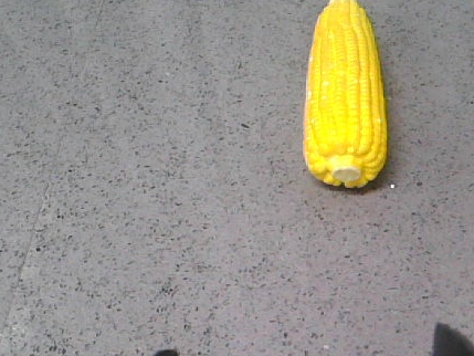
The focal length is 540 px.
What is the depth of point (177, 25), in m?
0.440
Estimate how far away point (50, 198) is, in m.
0.342
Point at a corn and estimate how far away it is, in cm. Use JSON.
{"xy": [344, 112], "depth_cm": 32.2}
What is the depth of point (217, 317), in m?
0.296
